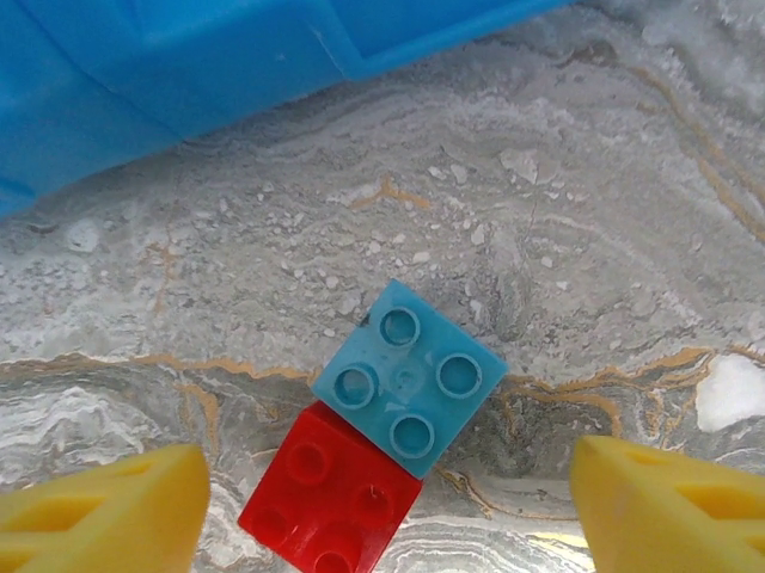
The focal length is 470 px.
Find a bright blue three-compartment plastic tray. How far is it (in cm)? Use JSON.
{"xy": [110, 80], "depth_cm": 8.0}
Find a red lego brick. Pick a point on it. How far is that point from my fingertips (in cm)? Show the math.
Where the fingertips would meet: pixel (389, 463), depth ≈ 9.3 cm
Red lego brick: pixel (328, 506), depth ≈ 10.2 cm
Forward = object depth - fingertip depth = 10.2 - 9.3 = 0.9 cm
Right of the fingertips ≈ -1.3 cm
Down from the fingertips ≈ 1.3 cm
Total distance = √(forward² + right² + down²) = √(0.9² + (-1.3)² + 1.3²) = 2.0 cm
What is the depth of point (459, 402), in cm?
10.0
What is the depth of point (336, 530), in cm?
10.2
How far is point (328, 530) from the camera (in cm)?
10.2
